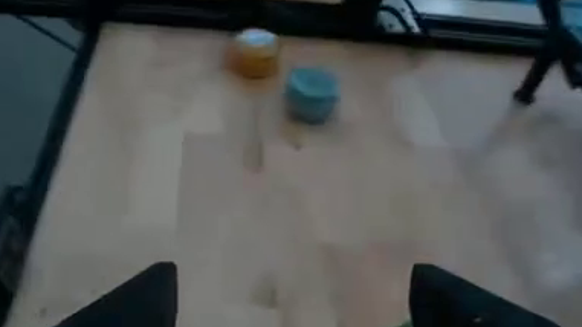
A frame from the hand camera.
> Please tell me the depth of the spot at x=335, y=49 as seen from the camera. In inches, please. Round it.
Approximately 29 inches.
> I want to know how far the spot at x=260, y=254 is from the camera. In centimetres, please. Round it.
It's 43 centimetres away.
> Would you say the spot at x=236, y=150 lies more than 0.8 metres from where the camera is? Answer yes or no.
No.
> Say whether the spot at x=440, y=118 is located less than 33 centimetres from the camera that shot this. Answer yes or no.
No.
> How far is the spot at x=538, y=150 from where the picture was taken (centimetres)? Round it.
Its depth is about 62 centimetres.
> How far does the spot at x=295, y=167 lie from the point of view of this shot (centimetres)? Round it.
About 53 centimetres from the camera.
